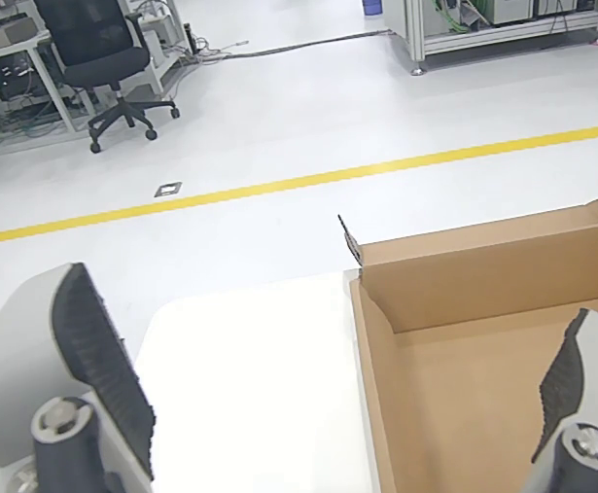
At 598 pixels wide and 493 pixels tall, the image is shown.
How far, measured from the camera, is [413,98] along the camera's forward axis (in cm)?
267.8

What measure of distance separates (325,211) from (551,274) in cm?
160.5

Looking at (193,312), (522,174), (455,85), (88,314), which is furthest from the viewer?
(455,85)

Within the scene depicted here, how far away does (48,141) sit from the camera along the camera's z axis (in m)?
3.441

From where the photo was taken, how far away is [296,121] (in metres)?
2.752

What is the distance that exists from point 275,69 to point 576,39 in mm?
2047

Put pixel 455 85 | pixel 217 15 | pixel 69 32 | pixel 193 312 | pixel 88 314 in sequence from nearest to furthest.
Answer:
pixel 88 314
pixel 193 312
pixel 455 85
pixel 69 32
pixel 217 15

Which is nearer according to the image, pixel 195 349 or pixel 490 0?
pixel 195 349

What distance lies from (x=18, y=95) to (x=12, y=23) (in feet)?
2.959

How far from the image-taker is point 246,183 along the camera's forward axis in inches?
90.80

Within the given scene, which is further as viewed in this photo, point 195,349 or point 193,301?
point 193,301

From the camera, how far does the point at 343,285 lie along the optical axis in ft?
1.561

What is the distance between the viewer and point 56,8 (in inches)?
113.98

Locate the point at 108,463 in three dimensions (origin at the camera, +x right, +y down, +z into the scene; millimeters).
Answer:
(-34, 38, 81)

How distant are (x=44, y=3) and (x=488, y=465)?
11.336ft

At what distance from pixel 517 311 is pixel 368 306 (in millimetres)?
138

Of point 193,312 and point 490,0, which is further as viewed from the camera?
point 490,0

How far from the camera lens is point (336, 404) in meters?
0.367

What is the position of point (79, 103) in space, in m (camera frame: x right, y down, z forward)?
(-1.665, -1.080, 3.678)

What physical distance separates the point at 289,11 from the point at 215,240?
3.526m

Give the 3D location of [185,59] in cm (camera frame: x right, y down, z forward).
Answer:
(-98.0, -160.8, 418.8)

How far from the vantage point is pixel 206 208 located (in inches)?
86.23

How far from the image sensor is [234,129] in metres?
2.855
